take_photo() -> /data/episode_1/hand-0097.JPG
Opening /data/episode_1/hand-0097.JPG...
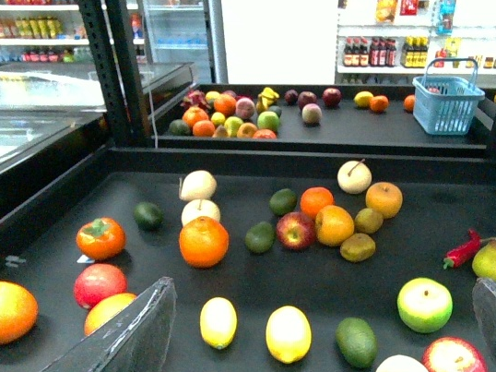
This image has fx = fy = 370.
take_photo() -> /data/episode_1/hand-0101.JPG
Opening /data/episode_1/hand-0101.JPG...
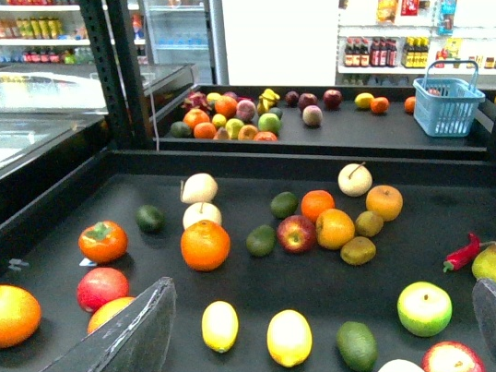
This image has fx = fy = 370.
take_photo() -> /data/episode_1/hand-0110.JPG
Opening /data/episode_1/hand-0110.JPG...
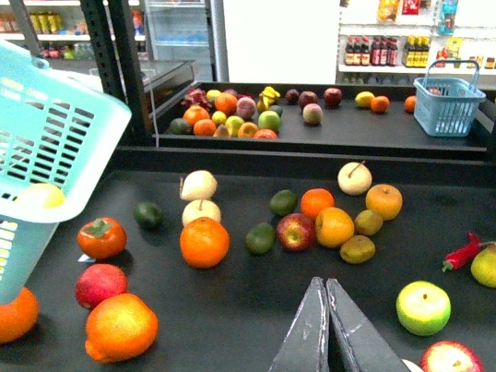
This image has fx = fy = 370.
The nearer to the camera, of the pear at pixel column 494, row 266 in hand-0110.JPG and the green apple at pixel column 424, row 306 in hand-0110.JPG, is the green apple.
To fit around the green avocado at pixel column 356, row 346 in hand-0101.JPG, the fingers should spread 60 millimeters.
